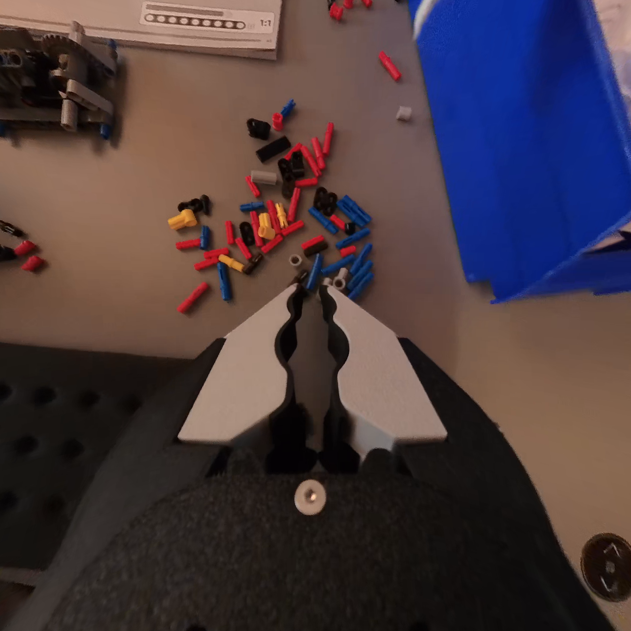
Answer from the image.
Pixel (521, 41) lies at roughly 10.5 cm from the camera.
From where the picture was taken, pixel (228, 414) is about 6.9 cm away.
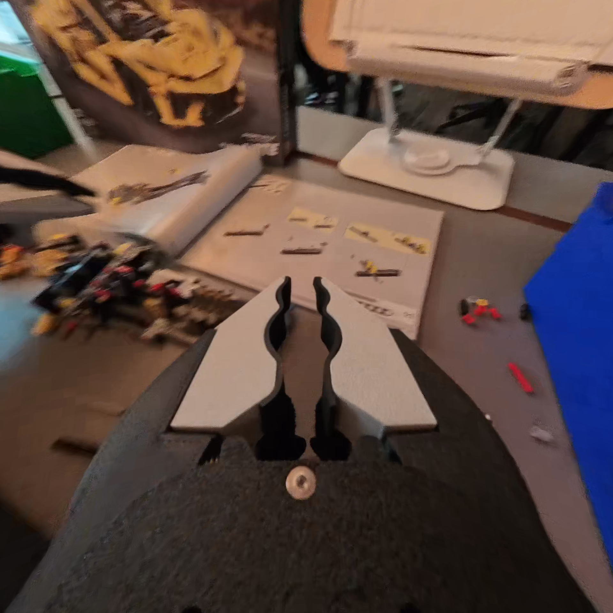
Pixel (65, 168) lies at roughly 40.8 cm from the camera.
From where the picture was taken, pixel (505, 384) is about 20.3 cm away.
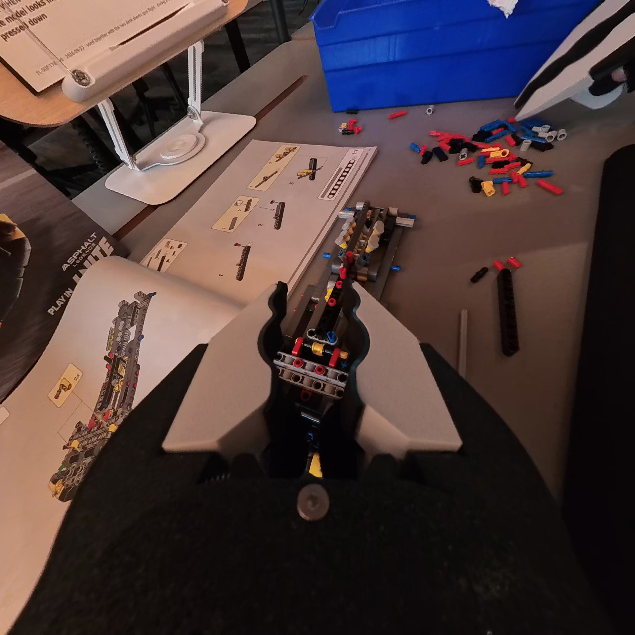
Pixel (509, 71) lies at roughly 31.0 cm from the camera.
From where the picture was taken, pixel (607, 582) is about 11.5 cm away.
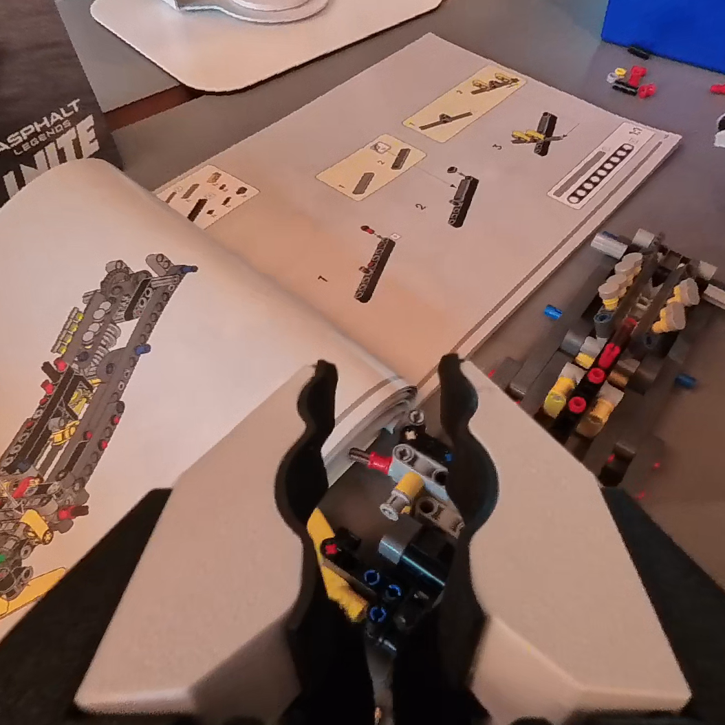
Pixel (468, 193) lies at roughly 31.7 cm from the camera.
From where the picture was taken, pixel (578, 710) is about 5.7 cm away.
